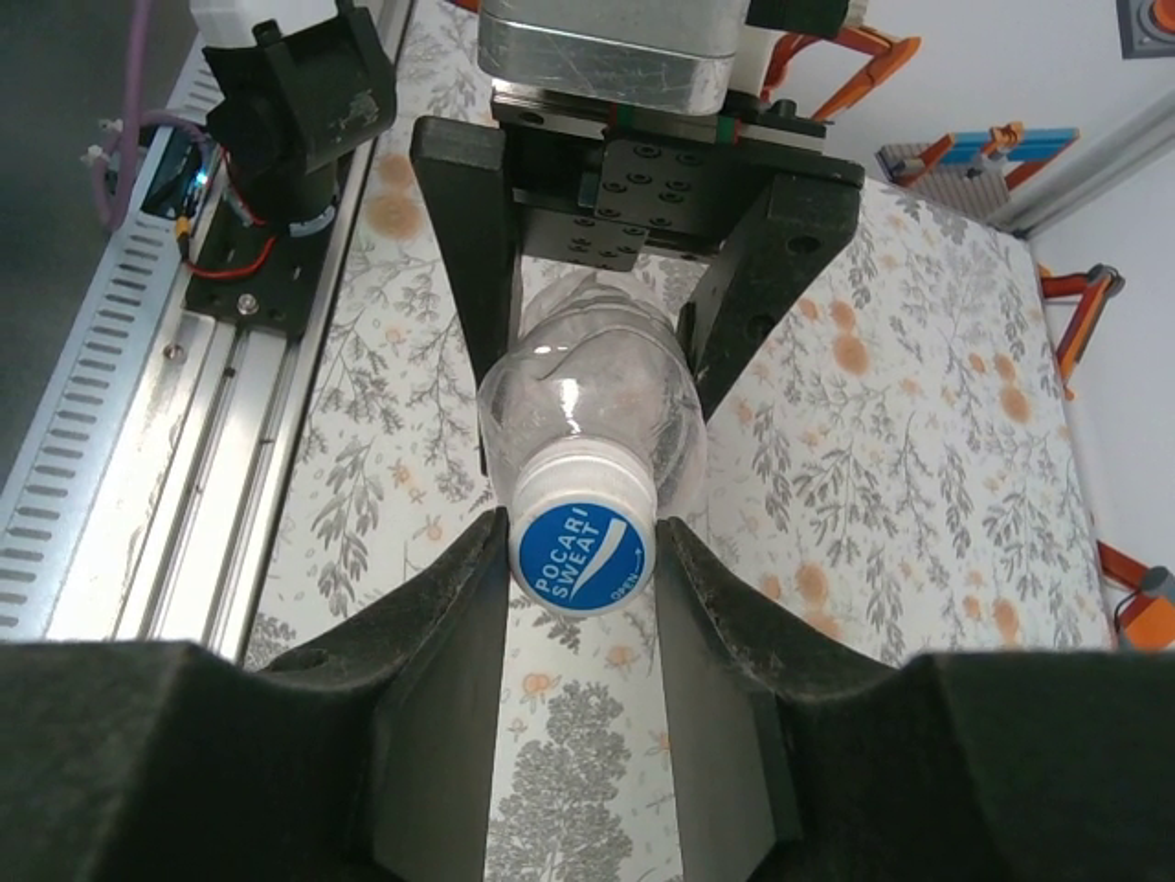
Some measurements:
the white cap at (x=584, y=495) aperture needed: 3 centimeters.
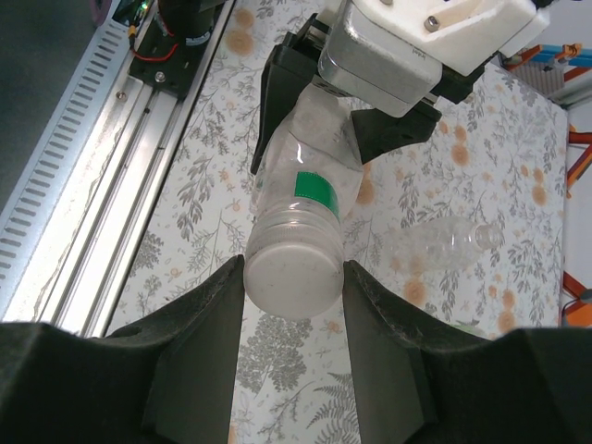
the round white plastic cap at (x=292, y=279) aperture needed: 4 centimeters.
